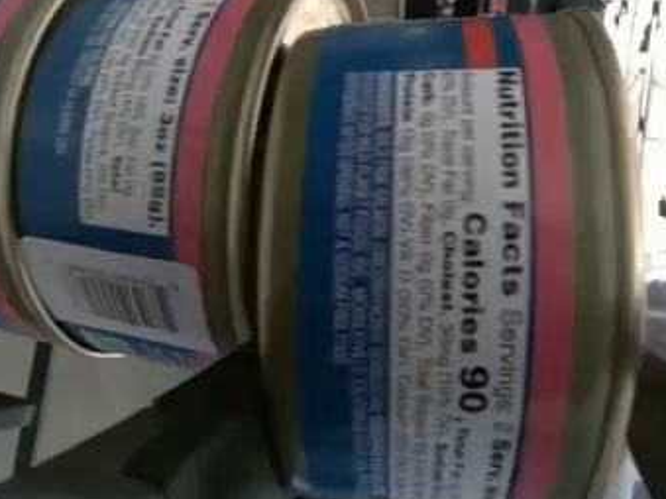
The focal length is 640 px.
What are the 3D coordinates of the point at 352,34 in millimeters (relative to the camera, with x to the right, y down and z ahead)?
(3, -33, 98)

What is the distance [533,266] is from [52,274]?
8.1cm

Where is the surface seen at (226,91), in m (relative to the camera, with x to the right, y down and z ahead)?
(-0.015, -0.023, 0.097)

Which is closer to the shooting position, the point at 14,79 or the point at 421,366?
the point at 421,366

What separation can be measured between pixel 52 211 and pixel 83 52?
1.05 inches

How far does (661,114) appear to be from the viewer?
12.881ft

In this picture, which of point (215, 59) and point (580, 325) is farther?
point (215, 59)

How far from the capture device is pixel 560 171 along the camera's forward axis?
0.079 meters

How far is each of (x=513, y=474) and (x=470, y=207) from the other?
0.132 feet

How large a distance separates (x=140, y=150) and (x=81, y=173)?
1.2cm

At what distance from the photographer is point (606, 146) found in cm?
7.8

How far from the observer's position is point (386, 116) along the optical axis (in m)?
0.085

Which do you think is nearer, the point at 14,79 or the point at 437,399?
the point at 437,399

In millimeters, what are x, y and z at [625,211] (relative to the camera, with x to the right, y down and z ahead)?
(37, -5, 77)

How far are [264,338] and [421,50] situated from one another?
47 millimetres

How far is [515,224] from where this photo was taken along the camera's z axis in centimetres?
7.9

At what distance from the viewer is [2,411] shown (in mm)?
345

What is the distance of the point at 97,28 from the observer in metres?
0.111

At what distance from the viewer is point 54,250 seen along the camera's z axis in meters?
0.112

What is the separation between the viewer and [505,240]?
0.079 m
